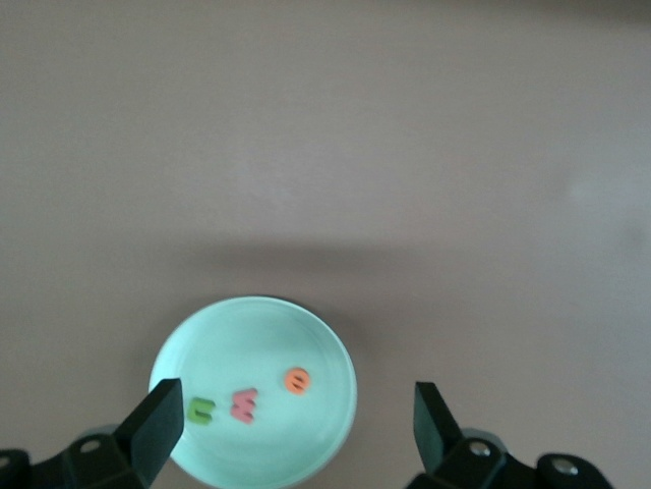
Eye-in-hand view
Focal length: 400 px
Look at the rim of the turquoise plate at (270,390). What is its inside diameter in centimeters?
~18.5 centimetres.
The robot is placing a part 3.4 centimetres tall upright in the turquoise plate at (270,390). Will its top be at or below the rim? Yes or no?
No.
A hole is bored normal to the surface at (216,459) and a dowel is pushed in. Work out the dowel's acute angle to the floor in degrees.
~62°.
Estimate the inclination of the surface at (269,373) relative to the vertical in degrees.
~90°.
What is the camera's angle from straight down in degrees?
~6°.
